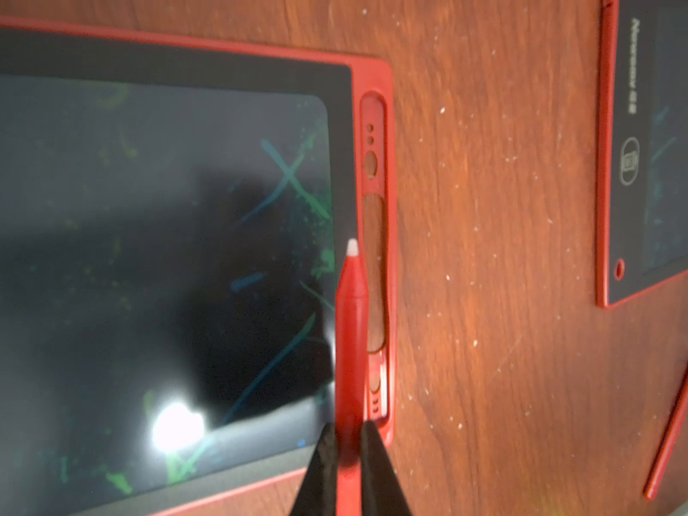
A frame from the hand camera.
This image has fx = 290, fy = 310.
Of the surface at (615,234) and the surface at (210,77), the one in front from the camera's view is the surface at (210,77).
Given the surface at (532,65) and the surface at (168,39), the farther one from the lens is the surface at (532,65).
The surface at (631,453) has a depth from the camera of 19 centimetres.
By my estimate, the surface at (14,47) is 8 centimetres from the camera.
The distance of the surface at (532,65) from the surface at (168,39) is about 13 centimetres.
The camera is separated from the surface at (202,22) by 9 centimetres.
